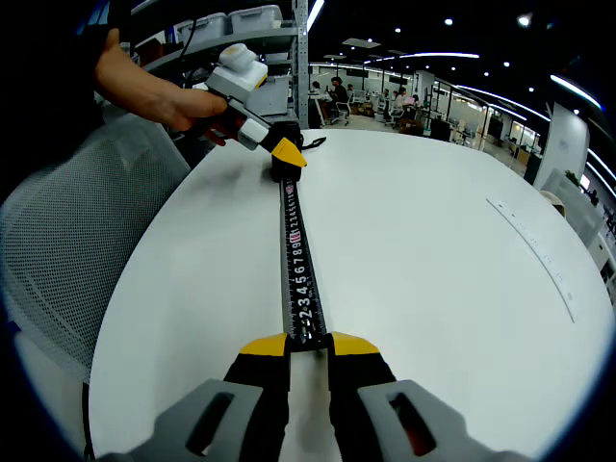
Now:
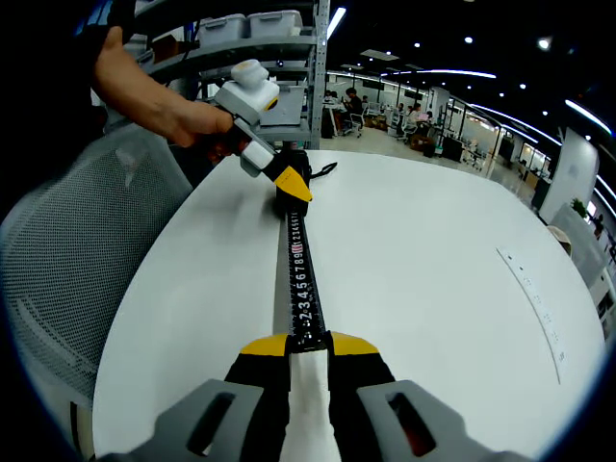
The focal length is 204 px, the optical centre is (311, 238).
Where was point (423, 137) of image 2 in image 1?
[410, 120]
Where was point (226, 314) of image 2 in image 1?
[231, 259]
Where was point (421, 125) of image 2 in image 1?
[407, 109]
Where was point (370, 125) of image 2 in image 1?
[356, 113]
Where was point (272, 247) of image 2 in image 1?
[272, 203]
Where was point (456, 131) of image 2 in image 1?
[444, 112]
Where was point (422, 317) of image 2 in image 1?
[422, 250]
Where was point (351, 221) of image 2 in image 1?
[344, 179]
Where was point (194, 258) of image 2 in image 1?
[198, 220]
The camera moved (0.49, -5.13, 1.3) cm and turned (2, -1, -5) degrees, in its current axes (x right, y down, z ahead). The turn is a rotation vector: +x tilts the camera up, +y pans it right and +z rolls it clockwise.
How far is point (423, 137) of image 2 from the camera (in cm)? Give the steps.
Match in image 1: (410, 120)
Lens distortion: too large to triangulate
Depth by eye ≈ 376.3 cm
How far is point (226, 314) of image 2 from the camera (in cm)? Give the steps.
Match in image 1: (231, 259)
Lens distortion: too large to triangulate
Depth by eye ≈ 17.0 cm
